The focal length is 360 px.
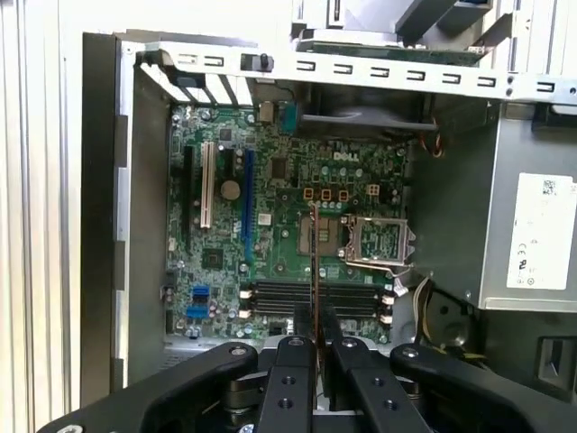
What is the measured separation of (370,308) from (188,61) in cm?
29.8

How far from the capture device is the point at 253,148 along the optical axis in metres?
0.37

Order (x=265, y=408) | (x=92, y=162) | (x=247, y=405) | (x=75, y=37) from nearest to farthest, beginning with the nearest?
(x=265, y=408) → (x=247, y=405) → (x=92, y=162) → (x=75, y=37)

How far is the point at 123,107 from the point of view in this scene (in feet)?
0.70

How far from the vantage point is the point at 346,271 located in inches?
15.12

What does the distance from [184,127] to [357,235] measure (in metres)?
0.21

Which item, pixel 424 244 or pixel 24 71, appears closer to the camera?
pixel 424 244

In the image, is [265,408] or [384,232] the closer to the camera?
[265,408]

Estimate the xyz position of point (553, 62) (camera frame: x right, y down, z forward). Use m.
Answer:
(0.289, -0.173, 0.386)

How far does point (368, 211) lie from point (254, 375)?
0.29 m

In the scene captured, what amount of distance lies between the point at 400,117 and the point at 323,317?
14.7cm

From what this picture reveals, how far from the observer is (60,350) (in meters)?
0.39

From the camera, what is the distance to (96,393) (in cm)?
22.5

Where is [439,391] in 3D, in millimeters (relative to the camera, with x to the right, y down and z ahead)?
(40, 46, 95)

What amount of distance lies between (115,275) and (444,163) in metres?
0.27

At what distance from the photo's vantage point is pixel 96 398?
0.23 m

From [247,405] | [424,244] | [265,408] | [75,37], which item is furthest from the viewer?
[75,37]

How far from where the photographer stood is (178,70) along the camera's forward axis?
226 millimetres

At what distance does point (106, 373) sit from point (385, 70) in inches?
10.05

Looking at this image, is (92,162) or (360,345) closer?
(360,345)

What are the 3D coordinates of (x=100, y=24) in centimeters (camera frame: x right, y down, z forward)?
(-19.3, -20.1, 36.1)

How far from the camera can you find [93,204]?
0.21 metres

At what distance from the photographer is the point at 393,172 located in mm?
376
